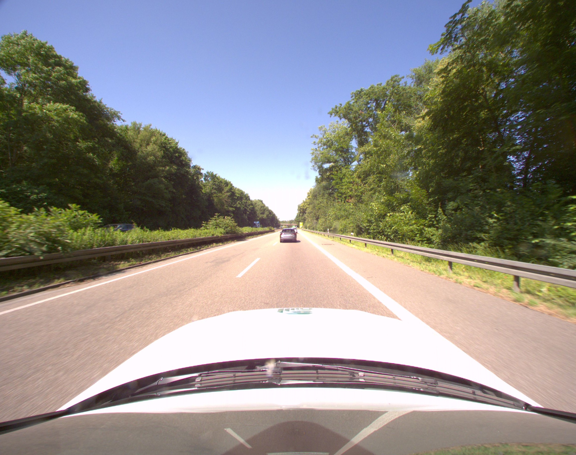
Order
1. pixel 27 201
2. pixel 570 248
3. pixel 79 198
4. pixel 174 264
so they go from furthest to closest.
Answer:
pixel 79 198 > pixel 27 201 > pixel 174 264 > pixel 570 248

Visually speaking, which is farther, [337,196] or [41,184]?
[337,196]

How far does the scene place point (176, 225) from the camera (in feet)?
145

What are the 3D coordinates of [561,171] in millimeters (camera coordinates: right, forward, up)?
(15458, 12377, 3083)

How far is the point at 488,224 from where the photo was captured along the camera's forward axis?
8311mm

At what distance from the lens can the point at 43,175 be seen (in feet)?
69.2

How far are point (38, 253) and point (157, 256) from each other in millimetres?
5038

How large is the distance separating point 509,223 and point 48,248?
1414 cm

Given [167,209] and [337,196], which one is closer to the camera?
[167,209]

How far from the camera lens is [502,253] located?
278 inches

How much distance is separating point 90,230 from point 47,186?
2260cm

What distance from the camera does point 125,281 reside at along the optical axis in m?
6.26

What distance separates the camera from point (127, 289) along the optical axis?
5.47 m

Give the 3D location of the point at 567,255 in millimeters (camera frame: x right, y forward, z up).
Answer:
(6875, 5387, -724)

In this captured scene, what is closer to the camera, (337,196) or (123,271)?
(123,271)

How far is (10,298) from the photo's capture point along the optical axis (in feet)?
15.6

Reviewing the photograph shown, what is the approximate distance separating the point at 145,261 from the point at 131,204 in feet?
95.3

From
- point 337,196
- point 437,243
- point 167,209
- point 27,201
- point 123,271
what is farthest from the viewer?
point 337,196

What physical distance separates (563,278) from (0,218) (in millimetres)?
12993

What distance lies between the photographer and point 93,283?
6157mm

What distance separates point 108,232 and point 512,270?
523 inches

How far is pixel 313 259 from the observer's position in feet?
33.2

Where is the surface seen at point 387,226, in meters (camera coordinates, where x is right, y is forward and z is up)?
(6.58, 14.82, -0.03)
